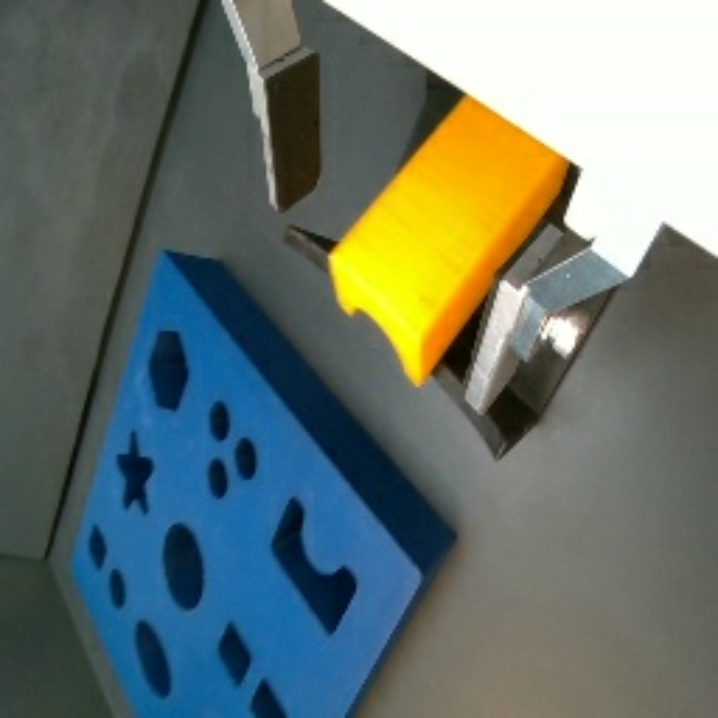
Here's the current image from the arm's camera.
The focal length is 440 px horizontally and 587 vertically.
What depth does the camera see the point at x=337, y=520 at?
Answer:
22.1cm
How far away from the viewer does the point at x=26, y=340 sit?
Answer:
39.6cm
Report the point-to-point distance between the point at x=21, y=273 and the point at x=169, y=366.
Answer:
17.7cm
Need the camera-distance difference: the point at x=116, y=472 minus the point at x=570, y=360.
Answer:
12.1cm
Distance of the point at x=21, y=273 from the lens?
Answer:
37.6cm
Depth-wise, the point at x=43, y=309 or the point at x=169, y=366: which comes first?
Answer:
The point at x=169, y=366
Report the point-to-point distance between the point at x=337, y=520 and the point at x=26, y=340.
Answer:
34.6cm
